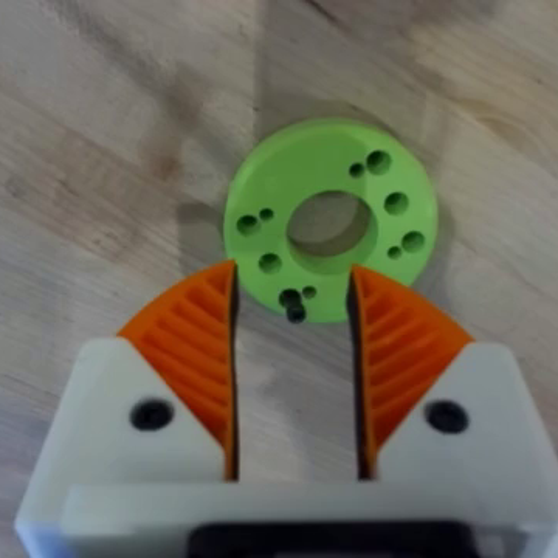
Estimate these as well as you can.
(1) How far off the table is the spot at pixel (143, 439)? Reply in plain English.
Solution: It's 0.170 m up.
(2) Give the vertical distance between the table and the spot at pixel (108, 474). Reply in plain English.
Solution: It's 0.176 m up.
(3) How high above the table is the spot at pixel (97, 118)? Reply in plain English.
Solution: It's 0.000 m up.
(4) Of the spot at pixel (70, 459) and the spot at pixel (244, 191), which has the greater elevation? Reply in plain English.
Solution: It's the spot at pixel (70, 459).
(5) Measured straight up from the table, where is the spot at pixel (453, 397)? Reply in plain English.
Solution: Its height is 0.165 m.
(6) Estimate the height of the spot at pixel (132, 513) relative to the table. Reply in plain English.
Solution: It's 0.183 m up.
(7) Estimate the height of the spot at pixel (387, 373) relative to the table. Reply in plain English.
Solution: It's 0.154 m up.
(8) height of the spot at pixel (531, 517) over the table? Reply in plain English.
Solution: Its height is 0.186 m.
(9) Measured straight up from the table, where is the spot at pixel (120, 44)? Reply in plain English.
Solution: Its height is 0.000 m.
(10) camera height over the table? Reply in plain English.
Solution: The camera is at 0.239 m.
